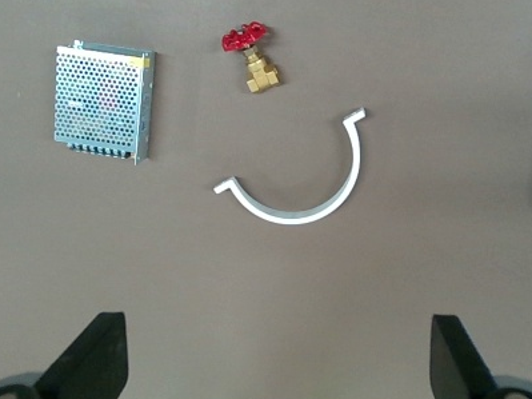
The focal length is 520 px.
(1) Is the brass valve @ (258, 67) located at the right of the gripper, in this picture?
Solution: No
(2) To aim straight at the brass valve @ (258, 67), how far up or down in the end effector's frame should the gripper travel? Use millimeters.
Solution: Up by 114 mm
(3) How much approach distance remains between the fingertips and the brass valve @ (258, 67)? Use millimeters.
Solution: 423 mm
